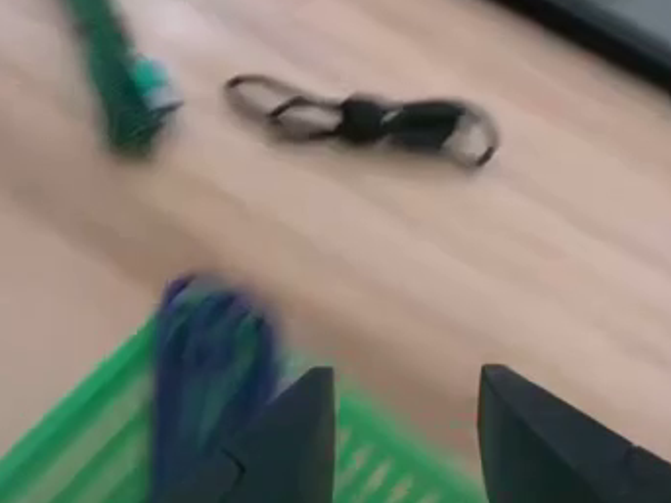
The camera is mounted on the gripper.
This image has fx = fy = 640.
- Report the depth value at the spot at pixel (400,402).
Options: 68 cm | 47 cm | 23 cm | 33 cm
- 23 cm
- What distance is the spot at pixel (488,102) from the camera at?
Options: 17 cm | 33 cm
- 33 cm
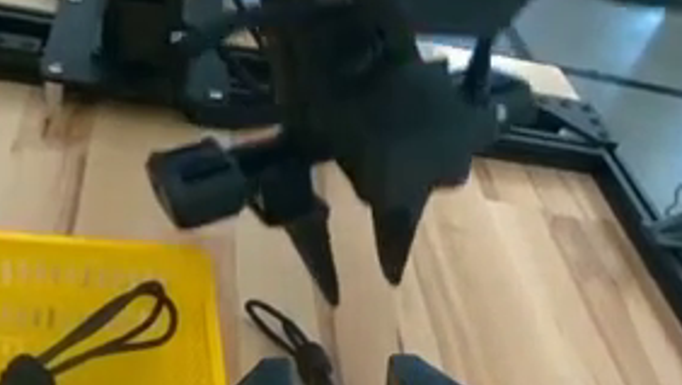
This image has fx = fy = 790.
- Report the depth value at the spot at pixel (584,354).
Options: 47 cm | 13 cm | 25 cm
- 47 cm
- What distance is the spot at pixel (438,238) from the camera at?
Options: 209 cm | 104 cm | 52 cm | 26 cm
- 52 cm
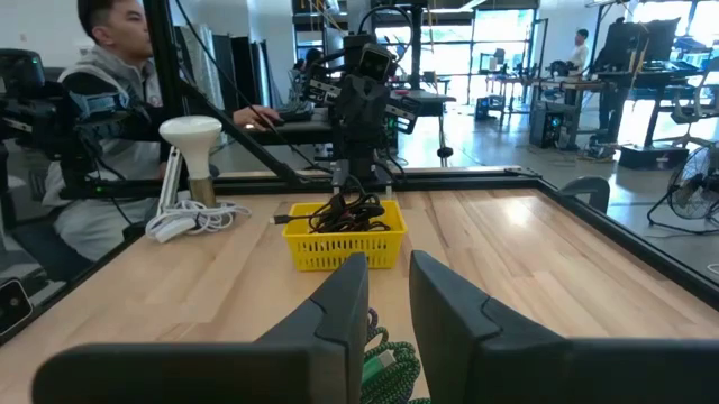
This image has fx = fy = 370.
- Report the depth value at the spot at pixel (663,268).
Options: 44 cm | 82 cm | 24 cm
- 44 cm
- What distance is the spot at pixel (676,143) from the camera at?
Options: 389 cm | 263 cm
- 389 cm
